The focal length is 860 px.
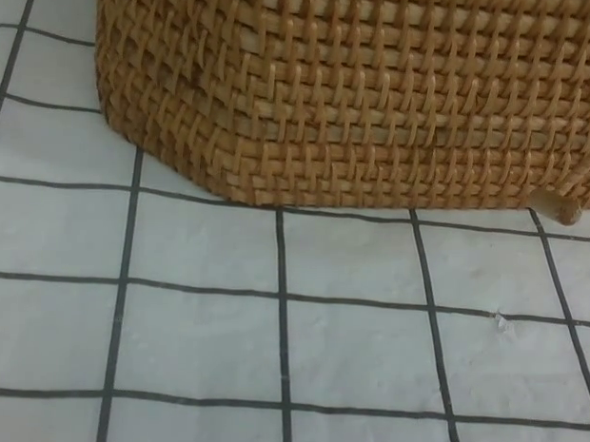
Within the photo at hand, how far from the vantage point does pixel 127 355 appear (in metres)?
0.24

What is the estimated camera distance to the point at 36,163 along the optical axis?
0.29 m

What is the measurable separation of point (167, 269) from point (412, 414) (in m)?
0.09

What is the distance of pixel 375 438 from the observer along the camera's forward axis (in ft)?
0.77

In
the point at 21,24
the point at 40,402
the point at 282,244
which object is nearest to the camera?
the point at 40,402

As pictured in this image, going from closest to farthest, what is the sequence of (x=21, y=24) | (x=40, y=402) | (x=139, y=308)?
(x=40, y=402) < (x=139, y=308) < (x=21, y=24)

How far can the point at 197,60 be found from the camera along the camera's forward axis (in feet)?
0.85

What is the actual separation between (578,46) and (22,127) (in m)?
0.18

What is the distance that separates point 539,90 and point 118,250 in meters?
0.14

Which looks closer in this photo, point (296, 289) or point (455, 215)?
point (296, 289)

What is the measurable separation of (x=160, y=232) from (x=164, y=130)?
0.116 ft

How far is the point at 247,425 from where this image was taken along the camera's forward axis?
230mm

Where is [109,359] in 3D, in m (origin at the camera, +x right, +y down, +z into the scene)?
(-0.051, 0.038, 0.238)

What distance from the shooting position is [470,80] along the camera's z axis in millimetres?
264

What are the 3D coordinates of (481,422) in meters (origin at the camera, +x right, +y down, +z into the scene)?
(0.054, 0.058, 0.244)

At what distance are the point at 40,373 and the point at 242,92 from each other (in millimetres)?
99

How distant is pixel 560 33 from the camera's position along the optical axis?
0.26m

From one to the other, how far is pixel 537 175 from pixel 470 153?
3.0 centimetres

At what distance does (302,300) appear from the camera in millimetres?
265

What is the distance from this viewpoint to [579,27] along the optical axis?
10.14 inches

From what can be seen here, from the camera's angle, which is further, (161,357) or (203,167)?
(203,167)

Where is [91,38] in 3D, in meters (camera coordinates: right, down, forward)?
(-0.079, -0.071, 0.341)

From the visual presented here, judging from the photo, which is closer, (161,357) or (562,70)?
(161,357)
